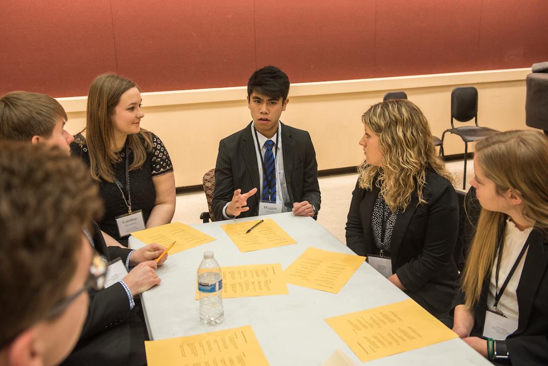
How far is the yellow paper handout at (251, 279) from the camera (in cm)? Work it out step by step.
Endpoints: (222, 282), (284, 278)
True size ≈ 24.8 cm
Size in the image = √((284 − 222)² + (282 − 278)²) = 62 px
Focal length ≈ 440 px
Distance = focal length × true size / size in the image = 440 × 24.8 / 62 = 176.0 cm
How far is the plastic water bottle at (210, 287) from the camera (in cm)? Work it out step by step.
Endpoints: (208, 251), (211, 325)
True size ≈ 25.5 cm
Size in the image = √((211 − 208)² + (325 − 251)²) = 74 px
Distance = focal length × true size / size in the image = 440 × 25.5 / 74 = 151.6 cm
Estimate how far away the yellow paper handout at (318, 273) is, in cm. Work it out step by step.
Endpoints: (283, 273), (364, 258)
True size ≈ 34.2 cm
Size in the image = √((364 − 283)² + (273 − 258)²) = 82 px
Distance = focal length × true size / size in the image = 440 × 34.2 / 82 = 183.5 cm
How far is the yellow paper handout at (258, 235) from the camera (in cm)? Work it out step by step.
Endpoints: (221, 226), (296, 243)
True size ≈ 38.5 cm
Size in the image = √((296 − 221)² + (243 − 226)²) = 77 px
Distance = focal length × true size / size in the image = 440 × 38.5 / 77 = 220.0 cm
